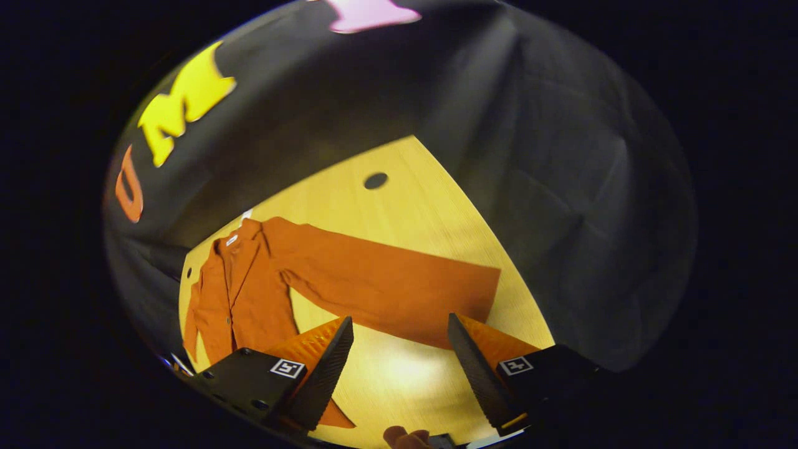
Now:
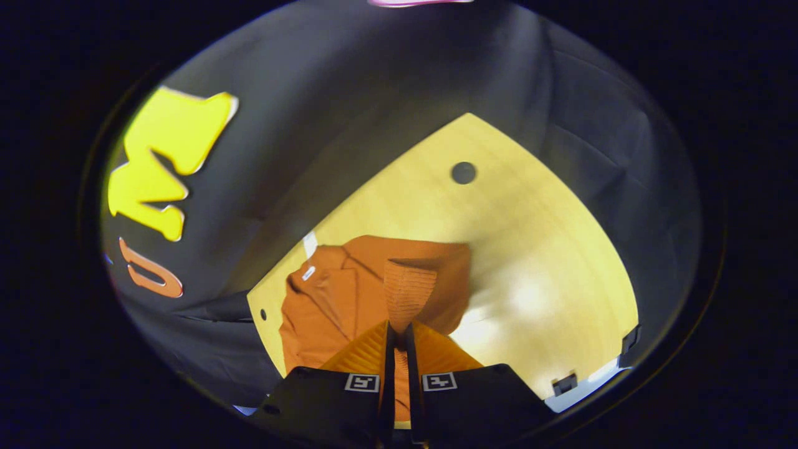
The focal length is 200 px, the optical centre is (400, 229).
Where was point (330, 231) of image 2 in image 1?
[261, 212]
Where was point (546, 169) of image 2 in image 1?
[458, 187]
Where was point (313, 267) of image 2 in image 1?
[236, 235]
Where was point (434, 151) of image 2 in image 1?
[365, 163]
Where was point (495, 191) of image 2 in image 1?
[392, 198]
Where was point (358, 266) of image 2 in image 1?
[263, 240]
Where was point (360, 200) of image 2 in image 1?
[293, 191]
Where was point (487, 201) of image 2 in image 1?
[379, 205]
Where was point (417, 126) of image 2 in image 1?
[356, 138]
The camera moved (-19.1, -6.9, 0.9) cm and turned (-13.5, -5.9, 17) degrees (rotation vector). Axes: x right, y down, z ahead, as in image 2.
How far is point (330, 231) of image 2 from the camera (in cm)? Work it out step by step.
Match in image 1: (261, 212)
Lens distortion: too large to triangulate
Depth by eye: about 51.1 cm
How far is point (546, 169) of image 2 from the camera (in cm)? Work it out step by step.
Match in image 1: (458, 187)
Lens distortion: too large to triangulate
Depth by eye: about 30.7 cm
